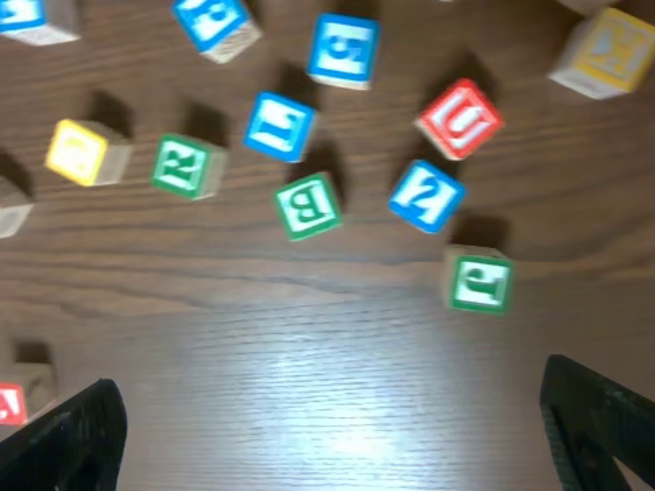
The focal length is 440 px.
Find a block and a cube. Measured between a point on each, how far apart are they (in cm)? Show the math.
Block: at (614, 42), depth ≈ 20.7 cm
Cube: at (460, 122), depth ≈ 22.3 cm
Gap across the image ≈ 7.6 cm
Depth gap = 22.3 − 20.7 = 1.6 cm
Distance = √(gap across the image² + depth gap²) = √(7.6² + 1.6²) = 7.8 cm
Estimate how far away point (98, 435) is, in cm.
8.6
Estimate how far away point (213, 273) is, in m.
0.289
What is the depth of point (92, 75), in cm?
27.3
